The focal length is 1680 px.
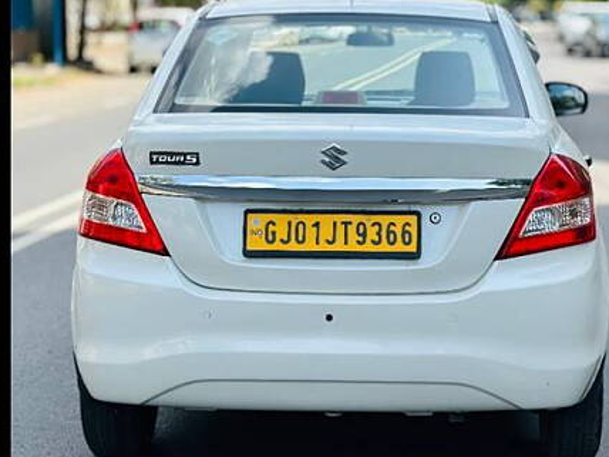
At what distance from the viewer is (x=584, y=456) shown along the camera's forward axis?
17.5ft

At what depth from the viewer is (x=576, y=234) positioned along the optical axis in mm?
4902

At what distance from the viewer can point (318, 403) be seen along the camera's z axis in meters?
4.71

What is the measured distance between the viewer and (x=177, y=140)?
4889mm

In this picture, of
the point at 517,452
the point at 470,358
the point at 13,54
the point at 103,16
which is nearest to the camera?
the point at 470,358

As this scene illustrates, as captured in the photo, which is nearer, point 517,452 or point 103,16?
point 517,452

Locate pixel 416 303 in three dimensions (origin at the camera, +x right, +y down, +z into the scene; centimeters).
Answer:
(31, 21, 470)

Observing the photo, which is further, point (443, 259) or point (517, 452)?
point (517, 452)

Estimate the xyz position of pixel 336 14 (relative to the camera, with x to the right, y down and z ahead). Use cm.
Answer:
(11, -74, 582)

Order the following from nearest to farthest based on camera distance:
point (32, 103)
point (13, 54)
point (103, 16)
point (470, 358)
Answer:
1. point (470, 358)
2. point (32, 103)
3. point (13, 54)
4. point (103, 16)

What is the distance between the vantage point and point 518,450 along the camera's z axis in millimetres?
5657

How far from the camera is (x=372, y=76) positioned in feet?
20.2

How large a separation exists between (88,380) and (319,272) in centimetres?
78

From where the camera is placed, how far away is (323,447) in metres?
5.70

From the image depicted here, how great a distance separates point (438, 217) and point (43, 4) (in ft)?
124

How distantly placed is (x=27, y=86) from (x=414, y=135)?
28914mm

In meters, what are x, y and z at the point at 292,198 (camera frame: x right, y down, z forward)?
(-0.03, -0.08, 4.74)

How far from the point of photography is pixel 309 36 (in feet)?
19.2

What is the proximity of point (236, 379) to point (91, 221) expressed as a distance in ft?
2.29

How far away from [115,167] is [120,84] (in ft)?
99.1

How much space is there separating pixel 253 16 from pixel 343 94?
0.52 m

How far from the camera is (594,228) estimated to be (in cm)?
499

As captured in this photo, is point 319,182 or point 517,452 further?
point 517,452
